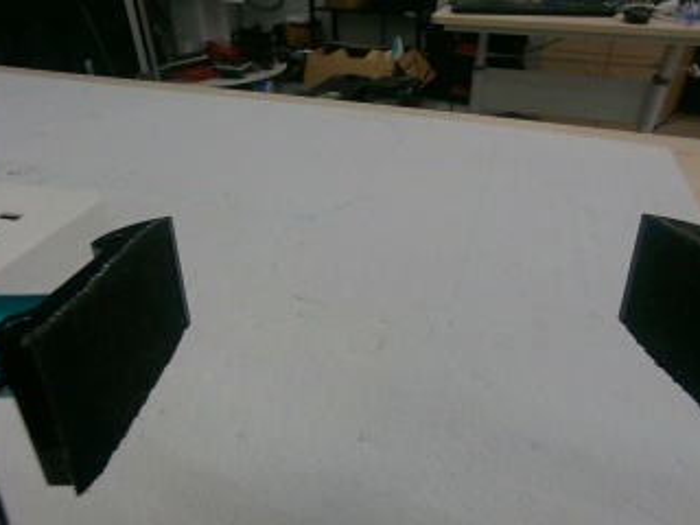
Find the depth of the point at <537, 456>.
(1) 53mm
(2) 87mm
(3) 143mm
(3)
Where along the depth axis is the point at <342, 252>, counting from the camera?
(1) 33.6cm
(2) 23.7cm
(2)
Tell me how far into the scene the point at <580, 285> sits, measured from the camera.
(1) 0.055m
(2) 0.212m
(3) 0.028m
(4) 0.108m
(2)
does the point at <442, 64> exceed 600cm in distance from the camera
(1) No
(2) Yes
(1)
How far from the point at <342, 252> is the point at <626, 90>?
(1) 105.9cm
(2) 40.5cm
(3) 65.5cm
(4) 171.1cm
(4)
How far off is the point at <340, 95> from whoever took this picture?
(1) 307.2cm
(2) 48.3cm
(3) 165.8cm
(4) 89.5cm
(3)
